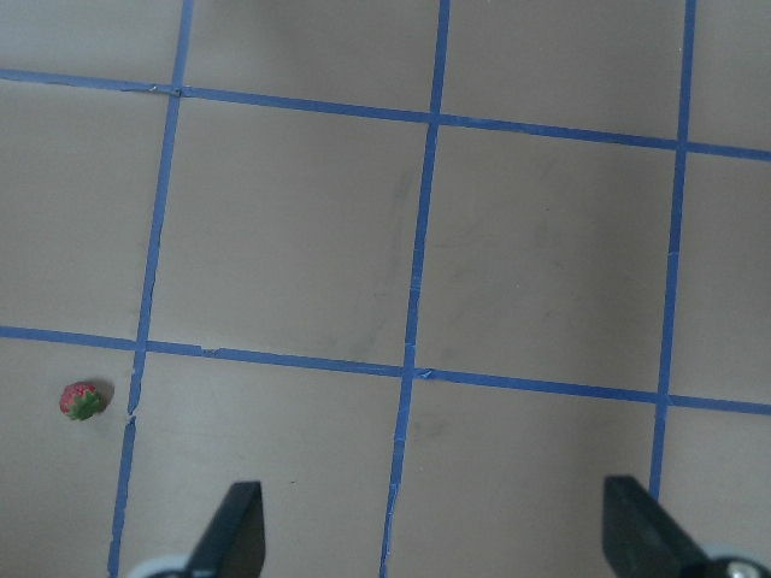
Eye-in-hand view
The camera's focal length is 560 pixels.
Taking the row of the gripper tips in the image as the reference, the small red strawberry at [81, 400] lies above it.
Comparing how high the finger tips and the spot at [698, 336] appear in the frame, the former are lower.
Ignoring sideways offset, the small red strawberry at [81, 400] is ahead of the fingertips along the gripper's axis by 308 mm.
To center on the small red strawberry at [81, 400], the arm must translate left.
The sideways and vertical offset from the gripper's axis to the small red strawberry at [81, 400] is 277 mm to the left and 69 mm down.
